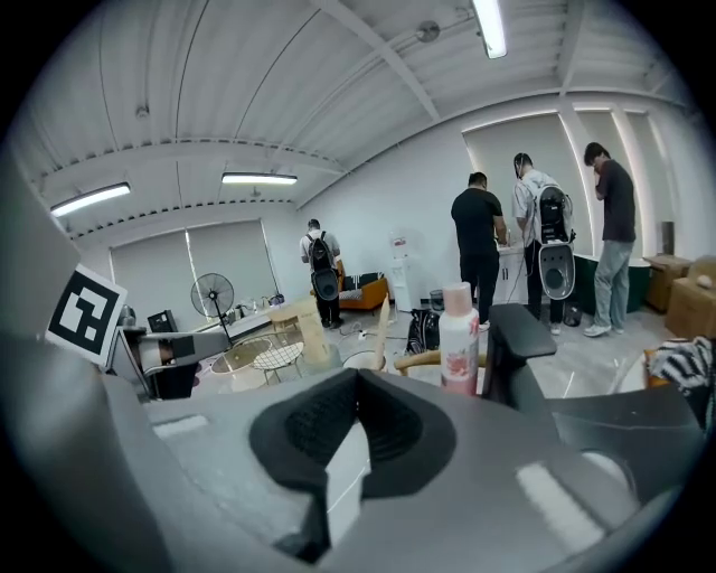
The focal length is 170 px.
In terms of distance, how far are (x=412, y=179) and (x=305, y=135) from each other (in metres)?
1.766

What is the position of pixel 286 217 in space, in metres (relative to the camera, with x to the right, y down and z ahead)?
(-1.992, -1.878, 4.250)

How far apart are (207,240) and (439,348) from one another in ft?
15.118

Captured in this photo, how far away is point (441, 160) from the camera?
205.9 centimetres

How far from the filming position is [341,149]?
8.150 feet

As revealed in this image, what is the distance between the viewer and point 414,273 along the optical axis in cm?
264.2

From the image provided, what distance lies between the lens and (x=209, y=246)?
2950mm

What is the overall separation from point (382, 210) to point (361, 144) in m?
1.251

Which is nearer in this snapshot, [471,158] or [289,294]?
[471,158]

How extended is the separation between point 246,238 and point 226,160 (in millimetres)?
2120

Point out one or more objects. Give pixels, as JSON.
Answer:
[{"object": "cup", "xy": [360, 360]}]

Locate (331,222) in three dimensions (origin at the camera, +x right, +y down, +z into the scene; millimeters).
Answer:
(-652, -1497, 3789)

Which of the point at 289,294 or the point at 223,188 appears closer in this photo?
the point at 223,188

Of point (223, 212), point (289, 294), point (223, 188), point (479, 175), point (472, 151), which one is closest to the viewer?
point (479, 175)

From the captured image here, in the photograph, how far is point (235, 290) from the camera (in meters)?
3.365

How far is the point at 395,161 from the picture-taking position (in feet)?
8.149

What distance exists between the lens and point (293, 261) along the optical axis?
4410mm

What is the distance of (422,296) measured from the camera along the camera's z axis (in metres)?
2.824
